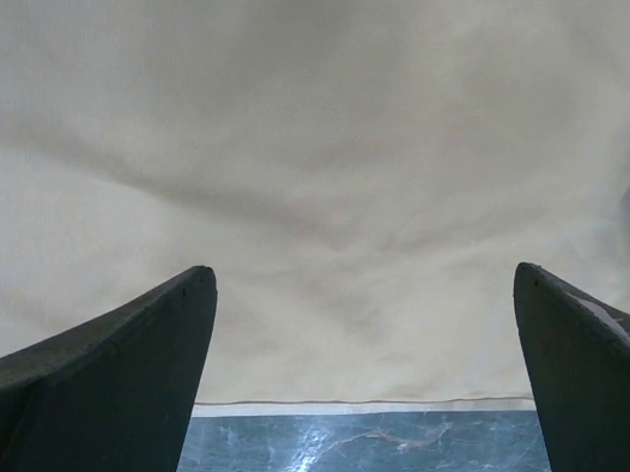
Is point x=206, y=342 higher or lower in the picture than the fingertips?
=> lower
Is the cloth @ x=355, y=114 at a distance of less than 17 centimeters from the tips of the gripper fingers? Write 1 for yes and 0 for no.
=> 1
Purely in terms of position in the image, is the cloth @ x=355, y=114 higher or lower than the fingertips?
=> higher
